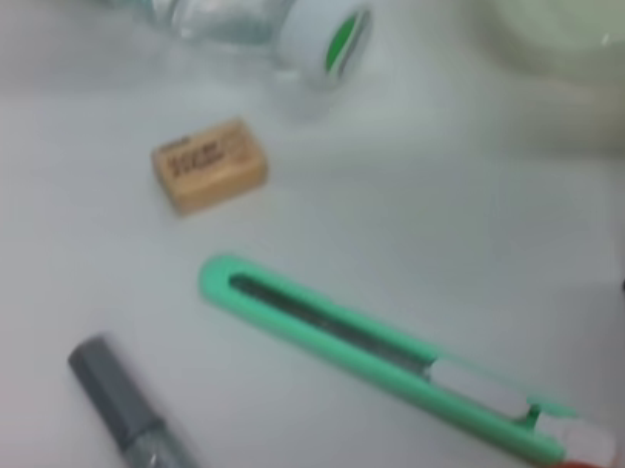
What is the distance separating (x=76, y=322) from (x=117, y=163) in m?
0.060

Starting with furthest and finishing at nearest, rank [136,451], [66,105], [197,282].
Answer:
1. [66,105]
2. [197,282]
3. [136,451]

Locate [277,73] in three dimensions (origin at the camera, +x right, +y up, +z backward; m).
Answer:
(-0.013, 0.059, -0.337)

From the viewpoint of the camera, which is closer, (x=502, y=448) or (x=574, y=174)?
(x=502, y=448)

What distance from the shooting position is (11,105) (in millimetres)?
324

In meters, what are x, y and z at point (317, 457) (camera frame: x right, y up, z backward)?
(0.002, -0.060, -0.256)

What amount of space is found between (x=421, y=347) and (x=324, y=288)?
36mm

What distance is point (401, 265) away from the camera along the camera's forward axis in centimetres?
29.2

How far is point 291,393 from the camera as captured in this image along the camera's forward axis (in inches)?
10.49

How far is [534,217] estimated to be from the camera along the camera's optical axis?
0.995 feet

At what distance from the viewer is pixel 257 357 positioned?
0.893ft

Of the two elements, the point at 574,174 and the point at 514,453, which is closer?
the point at 514,453

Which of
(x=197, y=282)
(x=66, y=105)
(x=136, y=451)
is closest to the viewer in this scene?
(x=136, y=451)

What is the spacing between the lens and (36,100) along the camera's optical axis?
0.326 metres

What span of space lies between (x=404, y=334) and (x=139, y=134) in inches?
4.57

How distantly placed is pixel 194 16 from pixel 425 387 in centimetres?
14.7

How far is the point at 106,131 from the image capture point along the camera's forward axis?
31.9 centimetres

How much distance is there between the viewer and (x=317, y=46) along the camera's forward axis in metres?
0.297

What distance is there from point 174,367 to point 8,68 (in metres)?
0.135

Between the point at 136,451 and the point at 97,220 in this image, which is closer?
the point at 136,451

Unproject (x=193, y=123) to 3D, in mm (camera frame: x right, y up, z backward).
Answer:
(-41, 38, -322)

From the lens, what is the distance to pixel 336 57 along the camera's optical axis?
30.3 centimetres

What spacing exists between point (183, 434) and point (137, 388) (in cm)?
1.8
